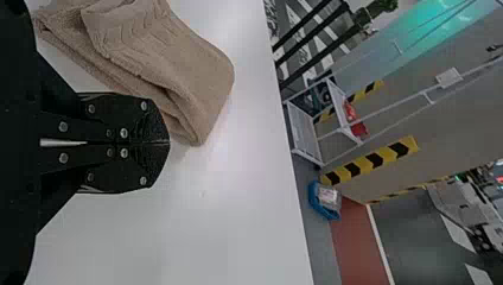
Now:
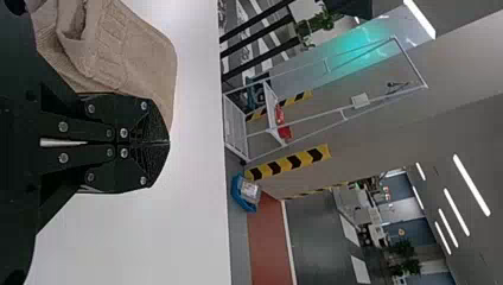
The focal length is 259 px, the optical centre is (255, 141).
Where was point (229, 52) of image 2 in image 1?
[286, 58]
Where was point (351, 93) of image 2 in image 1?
[435, 71]
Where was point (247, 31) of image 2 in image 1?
[301, 33]
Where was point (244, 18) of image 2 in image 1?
[297, 21]
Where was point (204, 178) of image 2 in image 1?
[271, 192]
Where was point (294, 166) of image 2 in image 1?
[376, 165]
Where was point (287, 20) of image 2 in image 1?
[341, 11]
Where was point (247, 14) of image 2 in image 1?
[299, 17]
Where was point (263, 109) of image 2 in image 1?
[331, 108]
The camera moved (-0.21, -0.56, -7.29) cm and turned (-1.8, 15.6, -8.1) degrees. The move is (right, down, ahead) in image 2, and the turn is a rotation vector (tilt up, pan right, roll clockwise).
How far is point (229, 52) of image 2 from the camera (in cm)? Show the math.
Match in image 1: (286, 58)
Lens distortion: small
With the camera's turn undone = (286, 58) rotated by (1.8, -15.6, 8.1) degrees = (227, 49)
Parallax in y = 49 − 52 = -3 px, too small to triangulate
Estimated depth ≈ 252.0 cm
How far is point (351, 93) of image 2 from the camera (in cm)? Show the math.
Match in image 1: (435, 71)
Lens distortion: small
With the camera's turn undone = (435, 71) rotated by (1.8, -15.6, 8.1) degrees = (353, 90)
Parallax in y = 90 − 93 = -3 px, too small to triangulate
Estimated depth ≈ 222.9 cm
